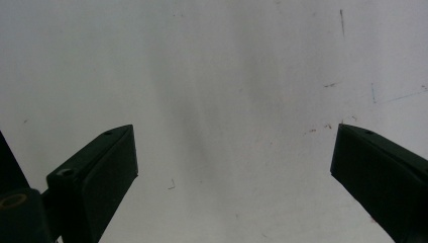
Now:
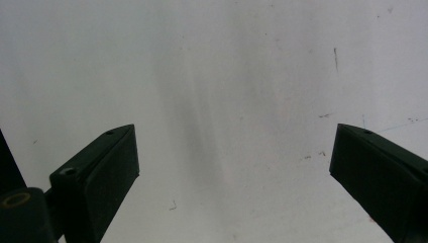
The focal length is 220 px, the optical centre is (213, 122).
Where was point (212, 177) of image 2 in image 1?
[211, 154]
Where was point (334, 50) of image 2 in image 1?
[340, 12]
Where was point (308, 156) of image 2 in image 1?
[313, 129]
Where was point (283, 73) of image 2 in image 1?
[284, 39]
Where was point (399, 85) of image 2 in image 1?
[412, 49]
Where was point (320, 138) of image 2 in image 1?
[326, 109]
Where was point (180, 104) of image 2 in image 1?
[175, 77]
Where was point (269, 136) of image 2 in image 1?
[270, 108]
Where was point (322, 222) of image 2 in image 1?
[329, 199]
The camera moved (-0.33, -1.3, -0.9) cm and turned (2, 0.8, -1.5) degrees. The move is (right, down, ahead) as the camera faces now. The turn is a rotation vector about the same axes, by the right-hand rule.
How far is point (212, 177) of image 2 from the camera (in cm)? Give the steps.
Match in image 1: (211, 154)
Lens distortion: small
With the camera's turn undone = (211, 154) rotated by (-2, -0.8, 1.5) degrees = (207, 162)
Disparity in y = 162 − 177 = -15 px
Pixels from centre = 162 − 122 = 40 px
Depth = (focal length × move down − pixels from centre × move ahead) / disparity = (220 × (-1.3) − 40 × (-0.9)) / (-15) = (-286 − (-36)) / (-15) = -250 / (-15) = 16.7 cm
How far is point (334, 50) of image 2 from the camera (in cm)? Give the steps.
Match in image 1: (340, 12)
Lens distortion: small
With the camera's turn undone = (340, 12) rotated by (-2, -0.8, 1.5) degrees = (337, 25)
Disparity in y = 25 − 50 = -25 px
Pixels from centre = 25 − 122 = -97 px
Depth = (focal length × move down − pixels from centre × move ahead) / disparity = (220 × (-1.3) − (-97) × (-0.9)) / (-25) = (-286 − 87.3) / (-25) = -373.3 / (-25) = 14.9 cm
